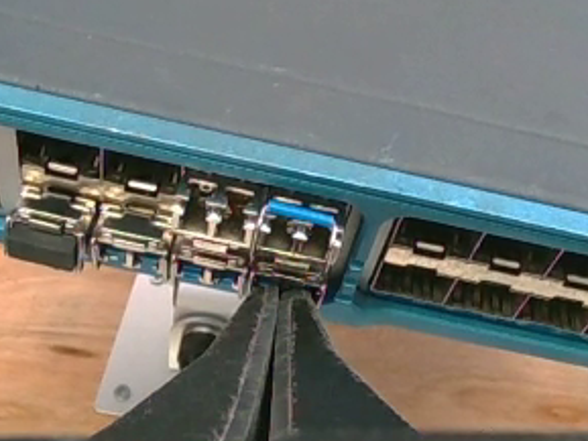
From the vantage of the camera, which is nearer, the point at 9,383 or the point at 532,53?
the point at 532,53

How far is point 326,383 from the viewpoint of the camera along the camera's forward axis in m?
0.098

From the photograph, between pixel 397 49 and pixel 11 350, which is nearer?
pixel 397 49

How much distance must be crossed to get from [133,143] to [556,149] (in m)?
0.073

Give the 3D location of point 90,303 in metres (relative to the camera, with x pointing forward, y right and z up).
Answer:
(0.453, -0.114, -0.047)

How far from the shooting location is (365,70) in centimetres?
14.4

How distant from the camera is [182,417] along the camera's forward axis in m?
0.087

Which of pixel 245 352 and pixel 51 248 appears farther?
pixel 51 248

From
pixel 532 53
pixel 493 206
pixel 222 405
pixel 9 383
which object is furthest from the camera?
pixel 9 383

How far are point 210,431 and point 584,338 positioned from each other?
9.7 cm

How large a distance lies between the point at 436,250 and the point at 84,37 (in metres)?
0.071

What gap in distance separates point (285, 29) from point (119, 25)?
0.030 meters

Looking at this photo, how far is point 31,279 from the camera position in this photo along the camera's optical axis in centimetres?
45.9

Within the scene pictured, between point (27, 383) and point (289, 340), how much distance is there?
0.339 m

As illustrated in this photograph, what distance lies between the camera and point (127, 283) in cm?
46.3

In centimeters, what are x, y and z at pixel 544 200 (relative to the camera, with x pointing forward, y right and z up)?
(13.2, 4.2, 0.3)

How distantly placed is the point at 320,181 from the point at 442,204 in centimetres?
2.0

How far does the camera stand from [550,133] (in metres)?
0.142

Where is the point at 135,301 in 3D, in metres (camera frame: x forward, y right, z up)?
(0.454, -0.089, -0.046)

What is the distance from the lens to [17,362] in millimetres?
424

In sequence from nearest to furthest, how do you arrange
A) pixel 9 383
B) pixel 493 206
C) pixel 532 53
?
pixel 493 206, pixel 532 53, pixel 9 383

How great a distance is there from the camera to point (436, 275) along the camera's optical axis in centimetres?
14.6

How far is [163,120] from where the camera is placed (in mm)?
129
